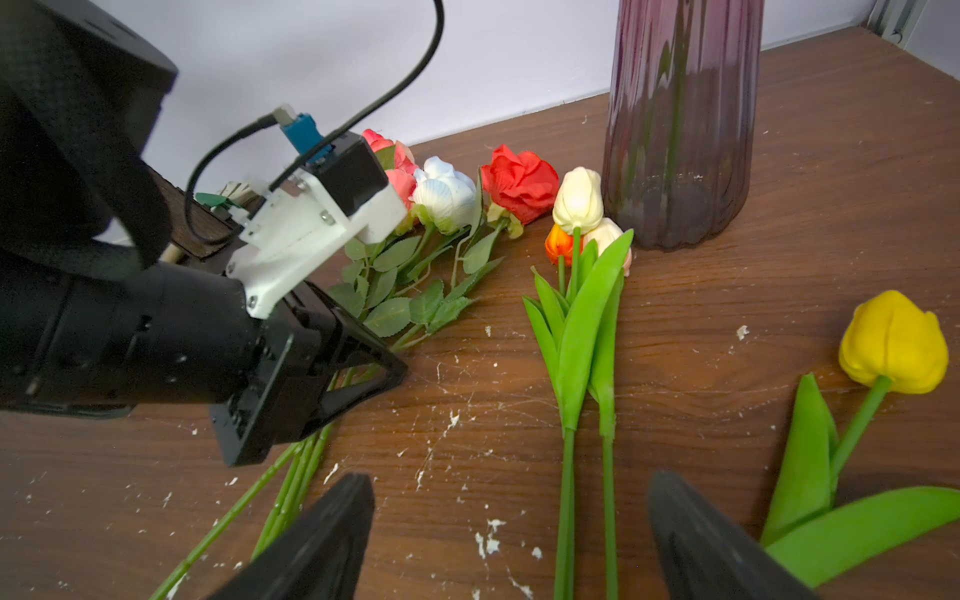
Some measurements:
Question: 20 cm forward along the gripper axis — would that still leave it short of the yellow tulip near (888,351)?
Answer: no

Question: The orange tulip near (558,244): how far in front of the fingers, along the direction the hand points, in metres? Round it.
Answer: 0.20

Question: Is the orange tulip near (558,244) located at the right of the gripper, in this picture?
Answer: yes

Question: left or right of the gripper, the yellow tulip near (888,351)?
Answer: right

